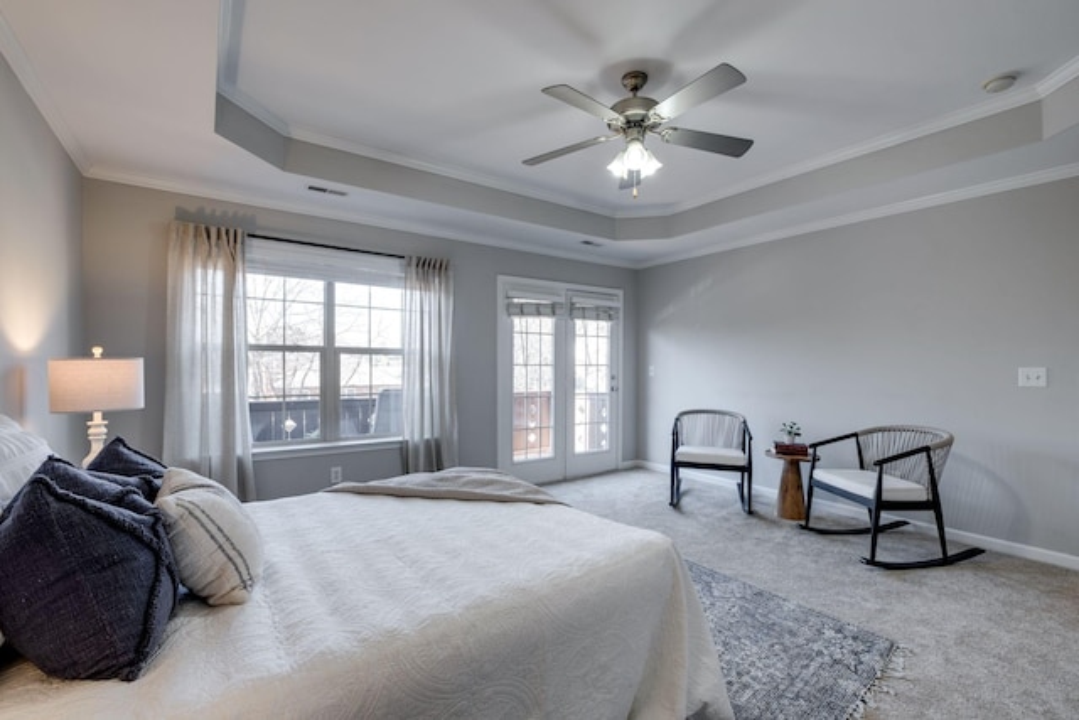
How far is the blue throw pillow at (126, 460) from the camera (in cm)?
168.0
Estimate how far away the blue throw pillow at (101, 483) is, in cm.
127.1
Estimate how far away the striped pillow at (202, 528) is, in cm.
135.9
